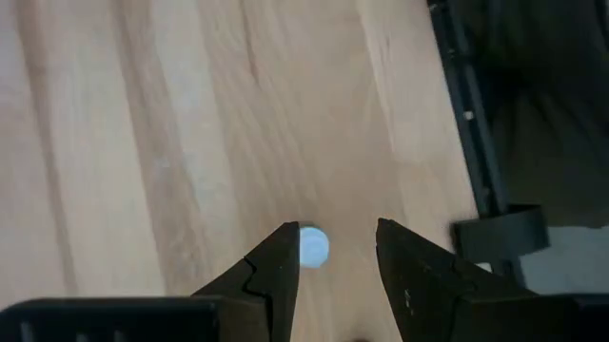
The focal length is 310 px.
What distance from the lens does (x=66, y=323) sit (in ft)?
0.116

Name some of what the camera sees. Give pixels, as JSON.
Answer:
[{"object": "tiny white-capped bottle", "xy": [312, 246]}]

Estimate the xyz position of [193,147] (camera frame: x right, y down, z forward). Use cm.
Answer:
(-6.3, -1.5, 17.1)

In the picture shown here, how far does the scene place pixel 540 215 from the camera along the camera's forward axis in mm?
188

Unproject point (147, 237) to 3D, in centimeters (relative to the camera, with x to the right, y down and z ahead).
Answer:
(-8.6, 3.4, 16.4)

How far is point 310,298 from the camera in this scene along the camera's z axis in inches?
6.77

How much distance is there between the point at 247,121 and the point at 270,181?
3.7cm

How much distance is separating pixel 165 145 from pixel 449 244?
17.4 centimetres

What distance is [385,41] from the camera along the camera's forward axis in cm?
18.9

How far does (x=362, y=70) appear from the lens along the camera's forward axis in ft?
0.610

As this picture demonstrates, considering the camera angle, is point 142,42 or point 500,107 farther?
point 500,107

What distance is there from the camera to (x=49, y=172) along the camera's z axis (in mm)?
160

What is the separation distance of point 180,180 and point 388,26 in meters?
0.155

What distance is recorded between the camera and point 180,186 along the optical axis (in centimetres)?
16.8

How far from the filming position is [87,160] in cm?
16.3

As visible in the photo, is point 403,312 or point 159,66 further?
point 159,66

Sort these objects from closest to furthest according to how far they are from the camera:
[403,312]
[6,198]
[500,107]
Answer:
[403,312]
[6,198]
[500,107]

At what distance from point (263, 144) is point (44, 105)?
11.8 centimetres
